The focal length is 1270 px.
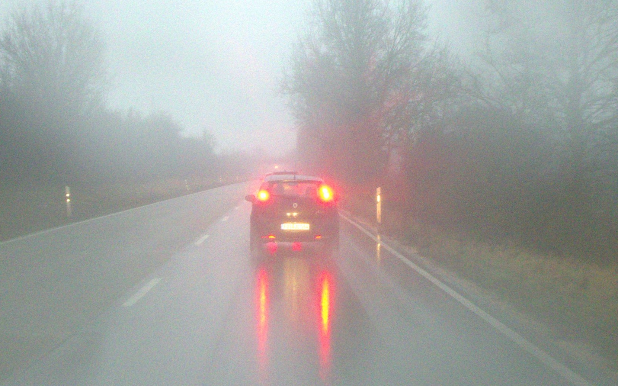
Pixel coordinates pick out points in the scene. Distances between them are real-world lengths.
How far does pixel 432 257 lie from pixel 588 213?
5.32 m

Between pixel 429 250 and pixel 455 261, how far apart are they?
4.78 metres

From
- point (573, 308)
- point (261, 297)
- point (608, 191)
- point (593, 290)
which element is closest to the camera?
point (573, 308)

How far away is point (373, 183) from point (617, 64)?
10.5m

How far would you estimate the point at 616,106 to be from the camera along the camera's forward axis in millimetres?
28666

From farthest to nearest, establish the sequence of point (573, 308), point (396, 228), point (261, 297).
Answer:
point (396, 228), point (261, 297), point (573, 308)

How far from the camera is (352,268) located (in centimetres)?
2261

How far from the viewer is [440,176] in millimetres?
47646

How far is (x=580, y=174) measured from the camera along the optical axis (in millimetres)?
28496

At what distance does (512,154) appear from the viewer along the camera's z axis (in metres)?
36.7

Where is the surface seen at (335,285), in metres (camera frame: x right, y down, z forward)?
(0.48, 1.64, 22.68)

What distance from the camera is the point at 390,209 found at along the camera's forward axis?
38.4 metres

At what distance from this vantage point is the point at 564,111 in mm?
30569

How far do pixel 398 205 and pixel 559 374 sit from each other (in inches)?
1116

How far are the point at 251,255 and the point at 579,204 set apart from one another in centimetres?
857

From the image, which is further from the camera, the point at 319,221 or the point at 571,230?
the point at 571,230

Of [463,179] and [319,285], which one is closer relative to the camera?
[319,285]

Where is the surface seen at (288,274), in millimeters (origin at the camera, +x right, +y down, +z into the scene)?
(-365, 1437, 22707)

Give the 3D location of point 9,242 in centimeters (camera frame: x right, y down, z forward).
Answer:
(-596, 98, 2525)

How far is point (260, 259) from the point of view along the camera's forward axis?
22.6 m

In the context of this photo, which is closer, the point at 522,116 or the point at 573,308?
the point at 573,308

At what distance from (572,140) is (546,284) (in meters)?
12.7

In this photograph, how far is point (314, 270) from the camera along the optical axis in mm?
22724
